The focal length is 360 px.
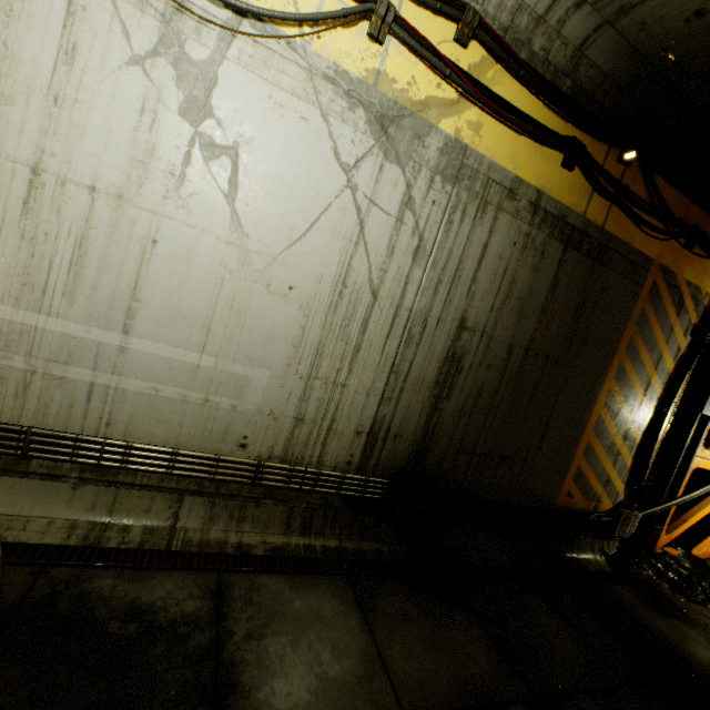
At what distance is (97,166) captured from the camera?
3.23 metres

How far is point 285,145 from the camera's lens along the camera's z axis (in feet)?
12.1

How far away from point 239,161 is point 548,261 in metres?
4.28

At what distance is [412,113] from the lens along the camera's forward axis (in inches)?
160

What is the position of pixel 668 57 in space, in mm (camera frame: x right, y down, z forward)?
(3835, -3645, 4344)

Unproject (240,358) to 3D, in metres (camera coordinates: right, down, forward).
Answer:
(-1.29, 0.04, 3.99)

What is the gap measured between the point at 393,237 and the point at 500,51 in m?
2.49

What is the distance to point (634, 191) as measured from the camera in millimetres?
5367

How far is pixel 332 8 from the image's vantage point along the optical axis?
358 cm

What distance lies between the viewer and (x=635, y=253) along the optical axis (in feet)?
18.5

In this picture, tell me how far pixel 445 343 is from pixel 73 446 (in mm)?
4392

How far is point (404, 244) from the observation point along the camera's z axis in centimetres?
434

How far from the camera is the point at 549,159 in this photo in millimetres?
4770

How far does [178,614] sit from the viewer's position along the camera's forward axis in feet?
10.2

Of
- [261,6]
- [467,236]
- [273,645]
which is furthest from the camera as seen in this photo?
[467,236]

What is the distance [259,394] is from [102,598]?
2.22 metres

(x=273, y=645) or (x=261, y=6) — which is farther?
(x=261, y=6)

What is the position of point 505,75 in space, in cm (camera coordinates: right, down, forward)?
(183, -340, 433)

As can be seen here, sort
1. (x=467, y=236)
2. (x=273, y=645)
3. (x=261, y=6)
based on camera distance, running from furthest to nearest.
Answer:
(x=467, y=236)
(x=261, y=6)
(x=273, y=645)

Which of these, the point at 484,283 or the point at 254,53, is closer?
the point at 254,53

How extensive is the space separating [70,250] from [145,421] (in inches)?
70.8

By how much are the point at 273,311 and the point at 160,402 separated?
1.55 m
